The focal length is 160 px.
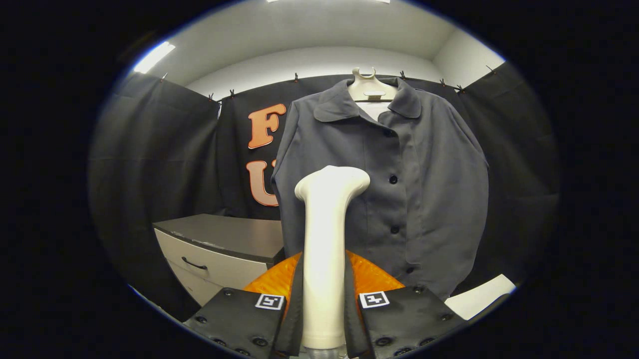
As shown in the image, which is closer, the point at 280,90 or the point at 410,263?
the point at 410,263

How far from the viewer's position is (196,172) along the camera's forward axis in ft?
2.753

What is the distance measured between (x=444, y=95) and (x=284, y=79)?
4.349 ft

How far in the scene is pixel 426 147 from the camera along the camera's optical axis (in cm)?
26.3

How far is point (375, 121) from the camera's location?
0.275 m

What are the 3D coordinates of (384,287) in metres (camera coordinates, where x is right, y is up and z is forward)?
(0.037, -0.072, 0.077)

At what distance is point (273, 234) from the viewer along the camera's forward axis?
0.418 m

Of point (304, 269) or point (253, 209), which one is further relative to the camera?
point (253, 209)

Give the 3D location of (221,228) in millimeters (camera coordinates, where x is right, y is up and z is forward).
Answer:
(-329, -157, 436)

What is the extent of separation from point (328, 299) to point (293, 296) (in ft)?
0.076

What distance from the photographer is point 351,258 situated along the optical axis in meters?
0.122

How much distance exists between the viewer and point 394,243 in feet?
0.825

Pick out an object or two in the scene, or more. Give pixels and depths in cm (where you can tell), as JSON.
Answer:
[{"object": "hanger", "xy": [370, 90]}, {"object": "dark grey buttoned shirt", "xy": [399, 174], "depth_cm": 26.7}, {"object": "white plastic steamer handle", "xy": [324, 250], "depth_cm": 11.2}]

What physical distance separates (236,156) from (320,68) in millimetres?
1083

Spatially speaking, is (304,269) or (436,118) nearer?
(304,269)

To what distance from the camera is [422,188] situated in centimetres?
25.7

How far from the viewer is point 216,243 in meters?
0.312

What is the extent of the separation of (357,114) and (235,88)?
152.5 cm
